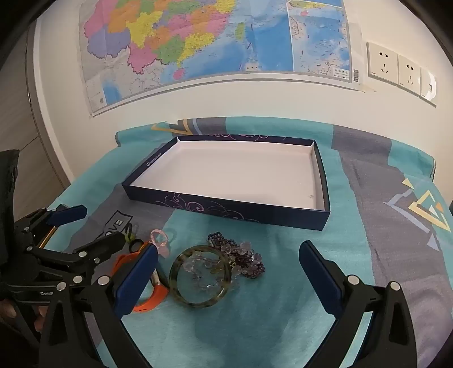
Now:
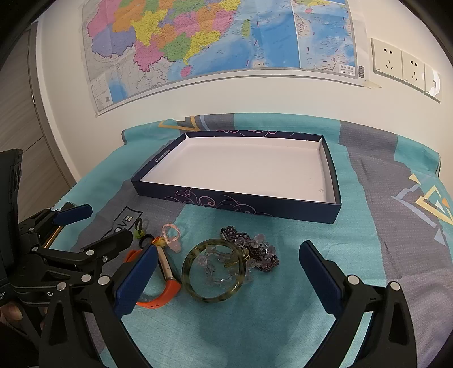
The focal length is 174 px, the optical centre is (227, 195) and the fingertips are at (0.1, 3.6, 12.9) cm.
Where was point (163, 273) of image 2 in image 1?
[151, 278]
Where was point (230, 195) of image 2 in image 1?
[218, 201]
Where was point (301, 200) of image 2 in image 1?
[289, 207]
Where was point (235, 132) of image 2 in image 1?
[227, 136]
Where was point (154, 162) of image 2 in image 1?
[145, 166]
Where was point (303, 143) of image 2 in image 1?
[294, 148]
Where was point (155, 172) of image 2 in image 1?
[145, 176]
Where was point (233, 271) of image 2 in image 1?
[219, 277]
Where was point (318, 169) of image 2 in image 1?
[308, 174]
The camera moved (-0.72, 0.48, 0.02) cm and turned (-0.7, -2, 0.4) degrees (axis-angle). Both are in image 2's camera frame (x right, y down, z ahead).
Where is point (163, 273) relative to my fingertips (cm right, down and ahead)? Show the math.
Same point in image 1: (151, 278)
Lens distortion: too large to triangulate
Estimated depth ≈ 13.7 cm
Right of the camera ≈ -5.7 cm
Down from the camera ≈ 7.0 cm
Offset = (right, down, depth) - fingertips = (-5.7, 7.0, 13.7) - (0.1, 3.6, 12.9) = (-5.8, 3.4, 0.8) cm
Between the fingers? no
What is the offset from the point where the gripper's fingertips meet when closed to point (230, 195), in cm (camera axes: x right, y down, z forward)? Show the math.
Same point in image 1: (218, 201)
Lens distortion: small
With the camera's turn undone = (218, 201) rotated by (0.7, 2, -0.4) degrees = (224, 199)
Shift in x = 224 - 230 = -6 px, too small to triangulate
Estimated depth ≈ 19.3 cm
Right of the camera = (x - centre x) × depth / focal length = (230 - 227) × 19.3 / 174 = 0.3 cm
Down from the camera = (y - centre y) × depth / focal length = (195 - 195) × 19.3 / 174 = 0.0 cm
Offset = (right, down, depth) - fingertips = (0.3, 0.0, 19.3) - (0.1, 3.6, 12.9) = (0.2, -3.6, 6.4) cm
Between the fingers? no
